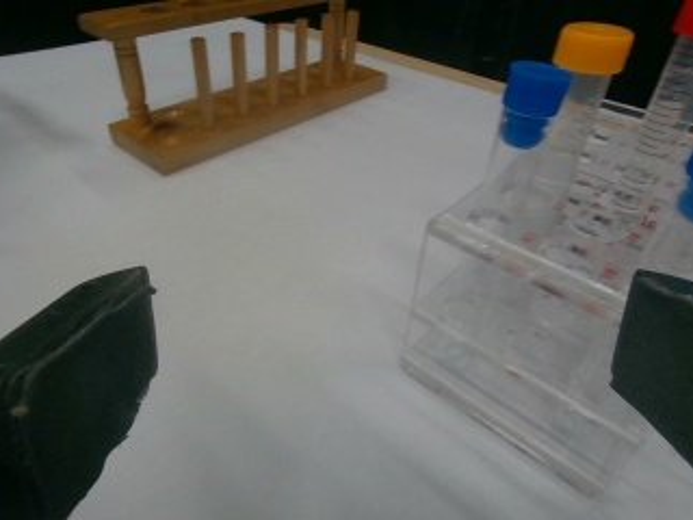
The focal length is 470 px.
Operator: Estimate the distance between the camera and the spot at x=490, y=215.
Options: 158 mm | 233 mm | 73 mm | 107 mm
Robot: 158 mm
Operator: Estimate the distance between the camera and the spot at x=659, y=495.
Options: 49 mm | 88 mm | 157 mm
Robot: 157 mm
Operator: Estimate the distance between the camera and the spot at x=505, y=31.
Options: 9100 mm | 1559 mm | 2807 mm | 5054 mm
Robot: 1559 mm
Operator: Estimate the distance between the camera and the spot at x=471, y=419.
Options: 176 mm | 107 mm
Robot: 176 mm
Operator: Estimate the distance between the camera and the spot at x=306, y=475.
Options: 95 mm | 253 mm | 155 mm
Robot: 155 mm
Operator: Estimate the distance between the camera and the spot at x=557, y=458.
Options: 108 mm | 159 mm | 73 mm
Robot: 159 mm
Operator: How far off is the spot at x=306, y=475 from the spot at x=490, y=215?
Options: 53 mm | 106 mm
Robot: 106 mm
